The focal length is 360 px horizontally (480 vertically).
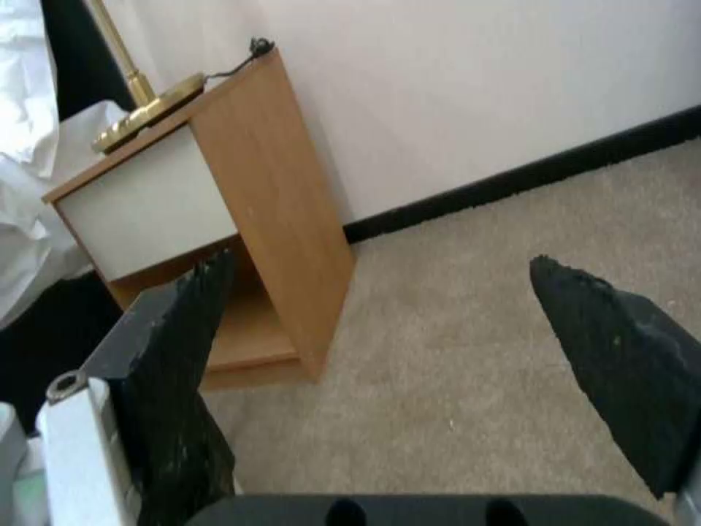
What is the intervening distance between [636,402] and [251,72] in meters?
0.71

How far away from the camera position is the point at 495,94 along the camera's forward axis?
2.496 feet

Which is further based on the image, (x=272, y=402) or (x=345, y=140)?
(x=345, y=140)

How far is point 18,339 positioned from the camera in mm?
684

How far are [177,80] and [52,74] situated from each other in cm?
27.0

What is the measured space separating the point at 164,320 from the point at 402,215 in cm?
88.6

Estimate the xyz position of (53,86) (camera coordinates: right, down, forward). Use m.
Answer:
(-0.704, -0.316, 0.836)

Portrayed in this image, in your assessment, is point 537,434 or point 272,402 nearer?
point 537,434

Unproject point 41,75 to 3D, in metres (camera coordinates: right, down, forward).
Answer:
(-0.725, -0.332, 0.828)

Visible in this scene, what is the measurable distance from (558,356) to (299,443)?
1.439ft

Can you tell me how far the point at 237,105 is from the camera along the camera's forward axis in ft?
2.05

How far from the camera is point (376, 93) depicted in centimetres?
83.0

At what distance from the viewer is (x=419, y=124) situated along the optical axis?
0.83 metres

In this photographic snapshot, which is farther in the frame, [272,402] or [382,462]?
[272,402]

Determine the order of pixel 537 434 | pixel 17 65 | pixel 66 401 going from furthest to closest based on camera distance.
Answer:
pixel 17 65
pixel 537 434
pixel 66 401

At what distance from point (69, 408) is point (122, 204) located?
671 mm

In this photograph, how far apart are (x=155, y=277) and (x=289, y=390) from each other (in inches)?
15.85

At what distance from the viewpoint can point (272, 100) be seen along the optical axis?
28.49 inches

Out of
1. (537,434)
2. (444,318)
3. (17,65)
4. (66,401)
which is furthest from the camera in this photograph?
(17,65)

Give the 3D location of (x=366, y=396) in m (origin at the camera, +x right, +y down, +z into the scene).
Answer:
(0.026, 0.177, 0.640)

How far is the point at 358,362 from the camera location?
0.70 m

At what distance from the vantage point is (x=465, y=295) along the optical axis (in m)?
0.70

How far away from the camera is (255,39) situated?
830 mm
